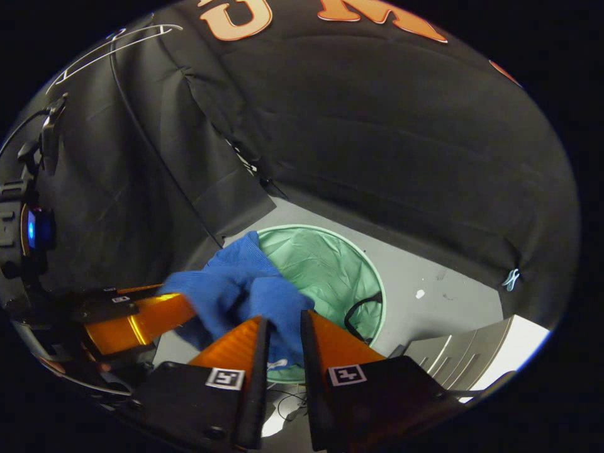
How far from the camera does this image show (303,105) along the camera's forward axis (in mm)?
576

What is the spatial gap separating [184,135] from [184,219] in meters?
0.439

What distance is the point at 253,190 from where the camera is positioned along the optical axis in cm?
110.8

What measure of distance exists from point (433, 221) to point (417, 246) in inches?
8.67

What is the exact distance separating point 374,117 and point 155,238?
97.9 centimetres

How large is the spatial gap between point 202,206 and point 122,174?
50.9 centimetres

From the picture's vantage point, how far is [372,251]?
97.3 cm

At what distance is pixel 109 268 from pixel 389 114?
4.278ft

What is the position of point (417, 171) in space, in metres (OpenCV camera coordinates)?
(0.393, -0.208, 0.575)

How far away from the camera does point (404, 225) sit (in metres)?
0.823

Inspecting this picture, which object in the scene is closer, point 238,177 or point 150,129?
point 150,129

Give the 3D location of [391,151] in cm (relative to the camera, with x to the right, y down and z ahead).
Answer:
(30.0, -27.5, 57.4)

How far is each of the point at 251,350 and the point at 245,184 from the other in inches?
41.80

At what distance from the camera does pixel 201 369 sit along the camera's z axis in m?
0.056

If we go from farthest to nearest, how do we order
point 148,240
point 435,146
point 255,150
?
point 255,150 > point 148,240 > point 435,146

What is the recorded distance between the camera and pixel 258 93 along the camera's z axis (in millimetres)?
605

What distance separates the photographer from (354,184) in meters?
0.804

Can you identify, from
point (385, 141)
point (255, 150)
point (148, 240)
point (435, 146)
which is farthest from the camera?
point (255, 150)

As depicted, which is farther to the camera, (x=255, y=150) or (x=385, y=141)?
(x=255, y=150)

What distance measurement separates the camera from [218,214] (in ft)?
3.426

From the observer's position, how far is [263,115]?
2.325 feet

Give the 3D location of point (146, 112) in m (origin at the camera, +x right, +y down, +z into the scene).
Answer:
(-0.621, -0.552, 0.512)
